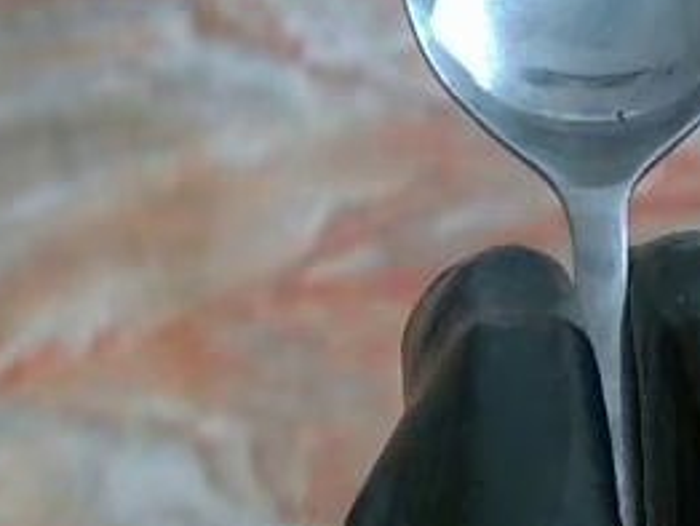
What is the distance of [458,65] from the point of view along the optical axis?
119 millimetres

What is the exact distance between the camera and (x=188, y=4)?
633 mm

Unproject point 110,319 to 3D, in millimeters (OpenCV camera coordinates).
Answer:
(-72, 18, 335)

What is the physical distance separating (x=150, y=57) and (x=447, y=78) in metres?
0.449

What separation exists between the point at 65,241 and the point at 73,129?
0.103 metres

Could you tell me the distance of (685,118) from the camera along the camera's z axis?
0.115 m

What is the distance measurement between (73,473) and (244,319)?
80 millimetres

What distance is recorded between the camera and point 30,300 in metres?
0.346

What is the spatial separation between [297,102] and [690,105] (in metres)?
0.390

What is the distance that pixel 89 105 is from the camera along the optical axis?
49.3cm

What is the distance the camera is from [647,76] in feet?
0.379

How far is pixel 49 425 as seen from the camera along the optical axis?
0.289 m

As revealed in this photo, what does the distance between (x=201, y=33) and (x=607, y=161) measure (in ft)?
1.617

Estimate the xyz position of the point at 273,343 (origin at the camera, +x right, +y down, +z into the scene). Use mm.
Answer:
(-22, 24, 325)

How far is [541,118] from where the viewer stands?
0.384 feet

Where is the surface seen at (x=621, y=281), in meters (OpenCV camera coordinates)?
(0.027, 0.002, 0.106)

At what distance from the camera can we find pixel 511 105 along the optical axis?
11.8cm
